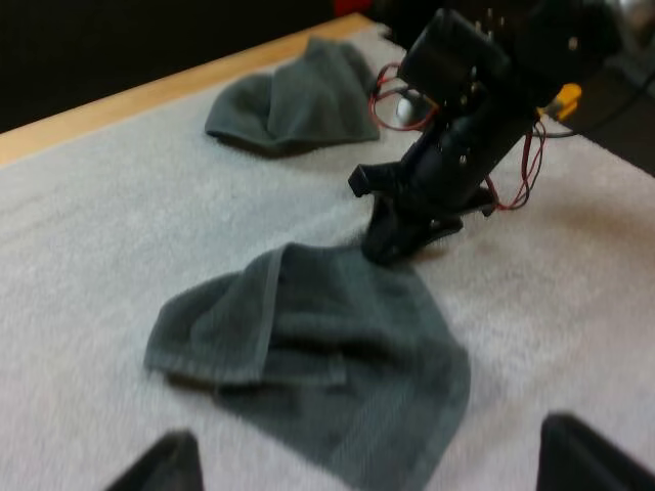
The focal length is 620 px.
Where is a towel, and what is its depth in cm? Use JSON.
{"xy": [321, 345], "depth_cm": 48.0}
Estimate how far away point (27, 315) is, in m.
0.48
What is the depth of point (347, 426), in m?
0.43
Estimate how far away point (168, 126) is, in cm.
64.6
